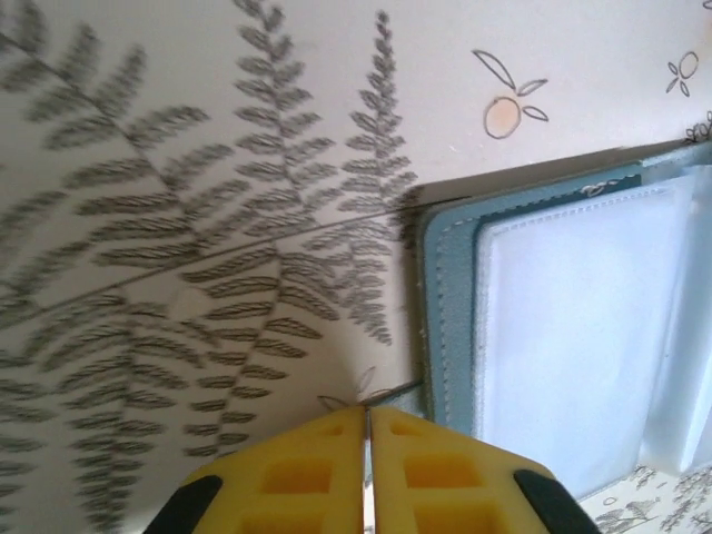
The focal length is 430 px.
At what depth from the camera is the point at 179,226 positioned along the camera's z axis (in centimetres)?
6.9

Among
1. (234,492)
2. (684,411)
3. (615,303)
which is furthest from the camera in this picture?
(684,411)

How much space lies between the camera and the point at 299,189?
74mm

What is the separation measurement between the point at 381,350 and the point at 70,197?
2.45 inches

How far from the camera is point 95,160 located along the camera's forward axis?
0.061 metres

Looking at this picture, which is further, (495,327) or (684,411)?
(684,411)

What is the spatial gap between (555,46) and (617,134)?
2.8 centimetres

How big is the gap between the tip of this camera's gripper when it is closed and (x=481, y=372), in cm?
2.9

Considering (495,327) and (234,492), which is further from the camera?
(495,327)

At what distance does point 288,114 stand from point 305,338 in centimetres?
4.1

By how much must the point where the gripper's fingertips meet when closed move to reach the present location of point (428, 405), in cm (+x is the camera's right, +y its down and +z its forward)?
(1.4, -0.3, 0.6)

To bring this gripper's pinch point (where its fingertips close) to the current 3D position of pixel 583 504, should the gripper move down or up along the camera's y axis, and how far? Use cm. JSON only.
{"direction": "down", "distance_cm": 4.8}

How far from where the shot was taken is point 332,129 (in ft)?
0.239

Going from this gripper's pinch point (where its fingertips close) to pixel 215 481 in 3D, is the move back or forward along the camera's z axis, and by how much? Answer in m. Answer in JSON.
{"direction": "back", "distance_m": 0.031}

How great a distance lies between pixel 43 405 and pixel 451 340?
0.075 meters

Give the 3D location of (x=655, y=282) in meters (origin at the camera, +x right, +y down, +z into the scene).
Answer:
(0.080, 0.004, 0.116)

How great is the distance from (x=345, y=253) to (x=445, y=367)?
3.6 centimetres

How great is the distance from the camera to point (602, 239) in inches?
4.03

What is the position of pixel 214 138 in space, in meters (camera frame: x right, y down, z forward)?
(-0.022, -0.020, 0.066)

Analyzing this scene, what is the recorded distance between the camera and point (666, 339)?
0.127 metres

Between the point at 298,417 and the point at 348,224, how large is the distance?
0.042 m

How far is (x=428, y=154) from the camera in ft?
0.266

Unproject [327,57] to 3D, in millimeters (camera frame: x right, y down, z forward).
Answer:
(-5, -33, 69)

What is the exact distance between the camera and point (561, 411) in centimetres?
11.6

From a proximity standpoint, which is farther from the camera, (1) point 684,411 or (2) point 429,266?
(1) point 684,411

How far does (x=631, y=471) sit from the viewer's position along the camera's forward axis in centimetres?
14.9

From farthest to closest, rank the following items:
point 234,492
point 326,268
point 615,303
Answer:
point 615,303 → point 326,268 → point 234,492
